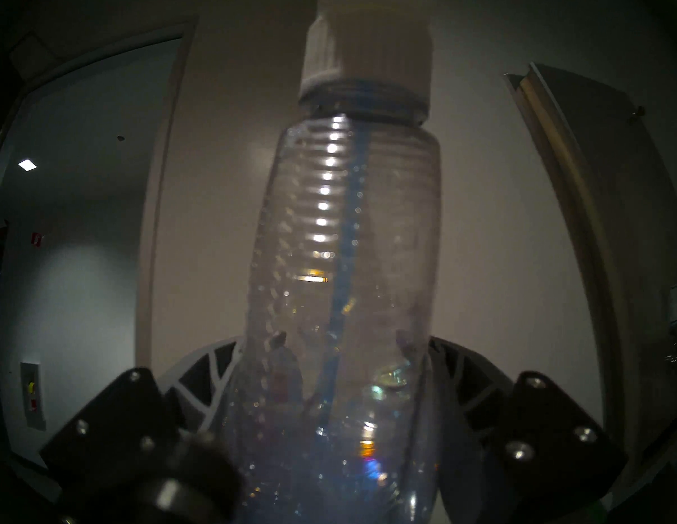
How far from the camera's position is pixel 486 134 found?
381mm

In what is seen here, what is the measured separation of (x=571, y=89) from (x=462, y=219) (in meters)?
0.330

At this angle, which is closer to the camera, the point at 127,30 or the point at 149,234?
the point at 149,234

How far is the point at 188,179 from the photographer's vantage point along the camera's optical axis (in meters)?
0.624

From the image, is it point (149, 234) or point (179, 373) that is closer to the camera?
point (179, 373)

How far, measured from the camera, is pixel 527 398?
64 mm

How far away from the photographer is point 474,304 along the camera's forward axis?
0.311 metres

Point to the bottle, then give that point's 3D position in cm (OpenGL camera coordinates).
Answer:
(347, 252), at (0.3, 0.3, -7.9)

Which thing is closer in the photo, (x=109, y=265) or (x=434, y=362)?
(x=434, y=362)

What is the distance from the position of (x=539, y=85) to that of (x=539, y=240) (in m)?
0.263

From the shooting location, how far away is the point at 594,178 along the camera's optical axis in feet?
1.019

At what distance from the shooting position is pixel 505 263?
32.7 cm

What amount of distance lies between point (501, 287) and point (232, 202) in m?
0.554

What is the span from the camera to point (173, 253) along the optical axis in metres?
0.576

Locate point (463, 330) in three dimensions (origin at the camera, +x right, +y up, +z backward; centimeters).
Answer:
(14.2, -7.7, -30.2)

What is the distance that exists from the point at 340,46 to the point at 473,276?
0.999ft

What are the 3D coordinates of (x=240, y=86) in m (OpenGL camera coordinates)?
(-0.272, 0.493, -0.704)

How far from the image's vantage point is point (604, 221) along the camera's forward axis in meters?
0.298
